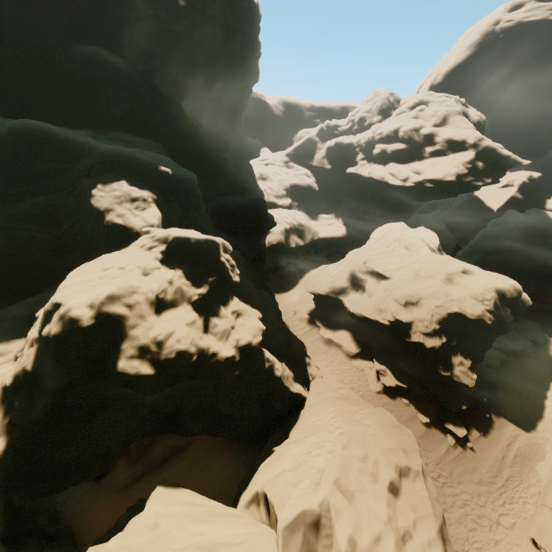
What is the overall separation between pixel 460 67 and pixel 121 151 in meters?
93.7

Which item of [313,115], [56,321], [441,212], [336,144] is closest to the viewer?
[56,321]

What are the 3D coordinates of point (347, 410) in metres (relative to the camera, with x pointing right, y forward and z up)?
(3.32, 12.86, -6.25)

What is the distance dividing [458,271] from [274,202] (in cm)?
2816

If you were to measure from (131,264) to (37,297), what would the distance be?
587 centimetres

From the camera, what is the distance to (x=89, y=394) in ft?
31.7

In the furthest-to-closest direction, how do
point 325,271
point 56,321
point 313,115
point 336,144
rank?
point 313,115 > point 336,144 > point 325,271 > point 56,321

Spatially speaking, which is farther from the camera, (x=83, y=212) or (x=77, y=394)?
(x=83, y=212)

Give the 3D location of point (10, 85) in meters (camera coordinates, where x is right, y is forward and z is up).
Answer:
(-19.31, 20.09, 13.85)

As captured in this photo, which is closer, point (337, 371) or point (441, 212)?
point (337, 371)

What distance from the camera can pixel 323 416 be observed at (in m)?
11.7

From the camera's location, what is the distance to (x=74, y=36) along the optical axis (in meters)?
23.6

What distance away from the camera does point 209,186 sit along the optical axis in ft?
90.6

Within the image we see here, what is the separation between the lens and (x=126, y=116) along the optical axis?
25281mm

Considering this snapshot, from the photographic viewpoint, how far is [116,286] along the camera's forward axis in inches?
364

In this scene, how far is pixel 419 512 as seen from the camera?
393 inches

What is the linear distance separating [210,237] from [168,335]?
5630mm

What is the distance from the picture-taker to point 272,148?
71.8 metres

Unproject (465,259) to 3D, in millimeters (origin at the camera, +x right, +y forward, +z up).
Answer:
(27245, 39719, 2420)

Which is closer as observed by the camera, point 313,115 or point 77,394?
point 77,394

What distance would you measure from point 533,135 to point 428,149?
4742cm

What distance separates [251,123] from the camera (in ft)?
231

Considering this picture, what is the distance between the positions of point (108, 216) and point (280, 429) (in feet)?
45.8
